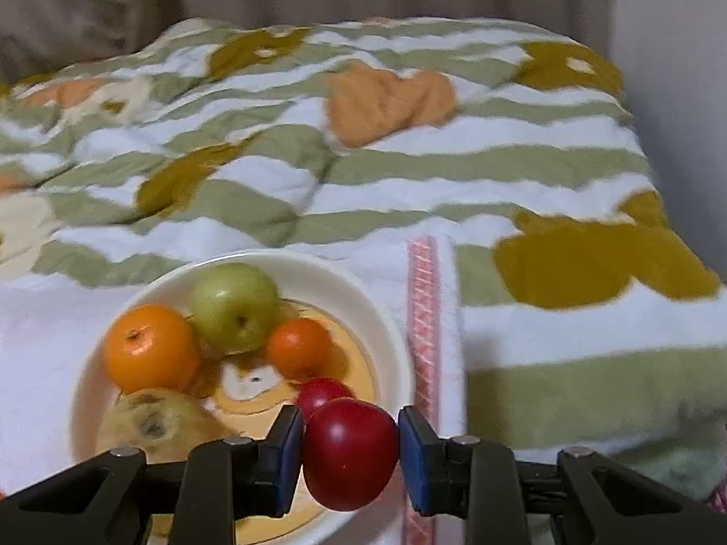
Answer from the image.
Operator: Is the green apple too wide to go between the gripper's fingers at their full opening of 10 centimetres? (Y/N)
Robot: N
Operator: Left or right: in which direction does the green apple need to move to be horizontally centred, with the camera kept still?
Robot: right
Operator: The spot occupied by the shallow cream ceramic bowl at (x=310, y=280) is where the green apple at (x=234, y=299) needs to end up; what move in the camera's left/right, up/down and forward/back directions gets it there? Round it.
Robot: right: 4 centimetres, up: 1 centimetre, forward: 3 centimetres
